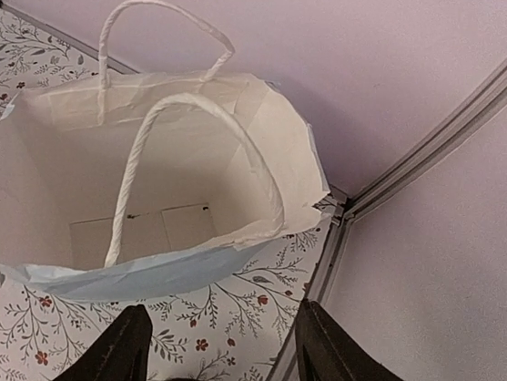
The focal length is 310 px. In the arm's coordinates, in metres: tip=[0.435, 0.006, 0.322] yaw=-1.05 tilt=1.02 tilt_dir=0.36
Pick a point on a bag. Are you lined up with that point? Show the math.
Bag: pixel (218, 149)
Spot straight below the gripper: (160, 330)
Error right in the image ≈ 0.043 m
Error up in the image ≈ 0.179 m
Image right, in the arm's axes = (cos(yaw), sin(yaw)) = (cos(-1.05), sin(-1.05)) = (0.498, -0.867)
Image up, in the arm's axes = (-sin(yaw), cos(yaw)) = (0.867, 0.498)
Move = error right × image right + error up × image up = 0.043 × (0.498, -0.867) + 0.179 × (0.867, 0.498) = (0.177, 0.052) m
Goal = tip + move = (0.435, 0.006) + (0.177, 0.052) = (0.612, 0.058) m
Length of the move = √(0.177² + 0.052²) = 0.184 m
Lined up (within 0.02 m)? 0.184 ≥ 0.02, so no
